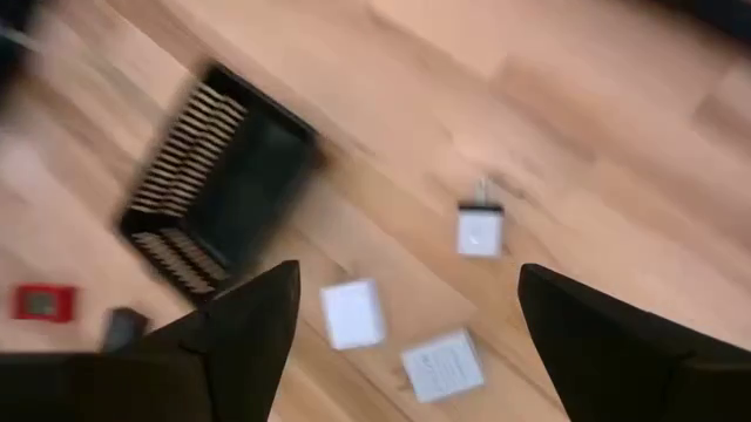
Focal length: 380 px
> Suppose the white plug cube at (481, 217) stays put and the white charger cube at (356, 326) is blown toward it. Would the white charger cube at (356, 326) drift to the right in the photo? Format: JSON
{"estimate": "yes"}
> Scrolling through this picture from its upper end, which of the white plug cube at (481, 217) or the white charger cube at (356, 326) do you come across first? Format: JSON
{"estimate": "the white plug cube"}
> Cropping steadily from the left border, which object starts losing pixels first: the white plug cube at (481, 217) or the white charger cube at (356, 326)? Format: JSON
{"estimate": "the white charger cube"}
